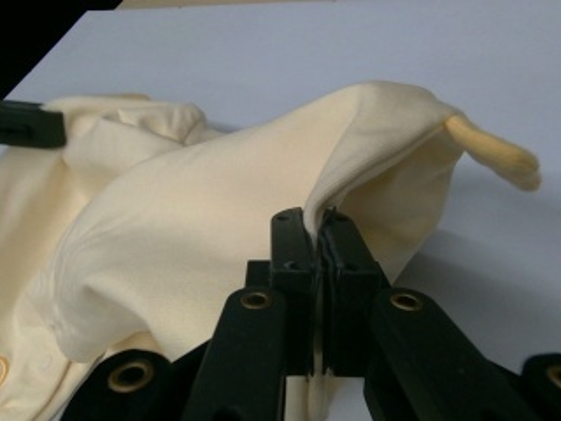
[request] Looking at this photo, what's the depth of the fabric at pixel x=249, y=228?
1. 4.8 in
2. 2.7 in
[reply] 1
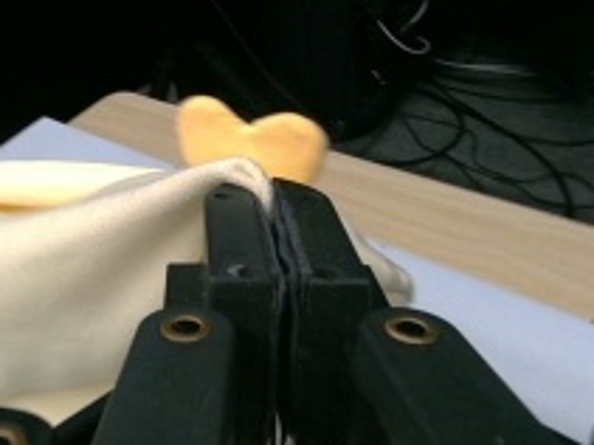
[request] Looking at this photo, what's the depth of the spot at pixel x=164, y=147?
1. 46.4 in
2. 191.9 in
3. 22.8 in
4. 94.4 in
[reply] 3
